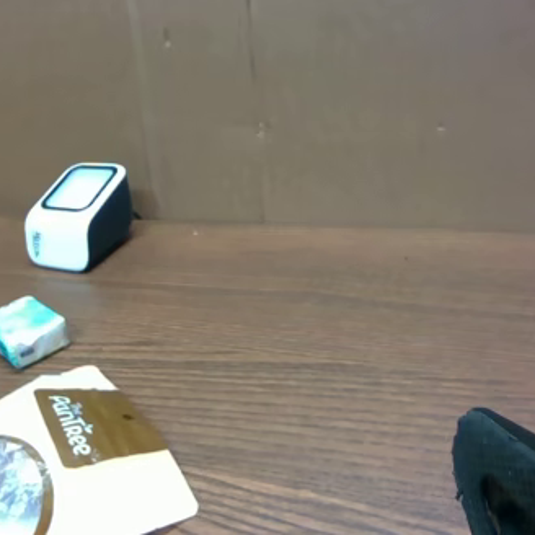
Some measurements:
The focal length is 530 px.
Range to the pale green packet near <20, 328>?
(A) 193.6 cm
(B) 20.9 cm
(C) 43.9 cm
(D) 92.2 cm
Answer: C
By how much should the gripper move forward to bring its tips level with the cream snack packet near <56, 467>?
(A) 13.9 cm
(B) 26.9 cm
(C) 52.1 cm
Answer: A
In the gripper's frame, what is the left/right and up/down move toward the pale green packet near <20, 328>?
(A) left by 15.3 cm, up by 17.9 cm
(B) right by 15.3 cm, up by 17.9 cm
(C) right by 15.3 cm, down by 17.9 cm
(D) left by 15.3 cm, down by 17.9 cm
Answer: D
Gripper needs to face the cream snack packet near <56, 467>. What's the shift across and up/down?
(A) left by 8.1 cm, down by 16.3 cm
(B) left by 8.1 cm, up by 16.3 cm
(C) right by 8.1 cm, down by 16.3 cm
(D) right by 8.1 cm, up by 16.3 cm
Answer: A
